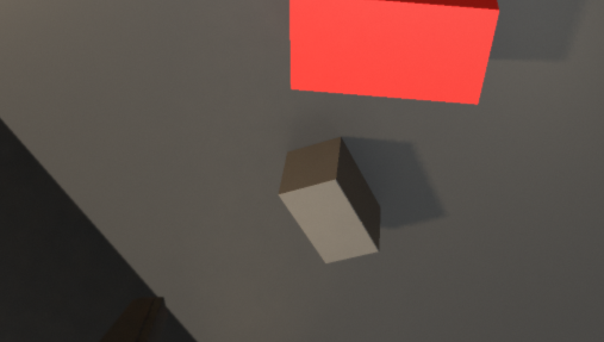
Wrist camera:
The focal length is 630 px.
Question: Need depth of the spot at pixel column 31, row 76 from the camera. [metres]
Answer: Depth: 0.255 metres.

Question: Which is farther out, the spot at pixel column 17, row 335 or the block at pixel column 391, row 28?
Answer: The spot at pixel column 17, row 335 is the farther one.

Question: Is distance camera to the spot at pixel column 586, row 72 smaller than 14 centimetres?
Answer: no

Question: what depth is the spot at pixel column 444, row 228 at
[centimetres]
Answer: Estimated at 28.6 centimetres.

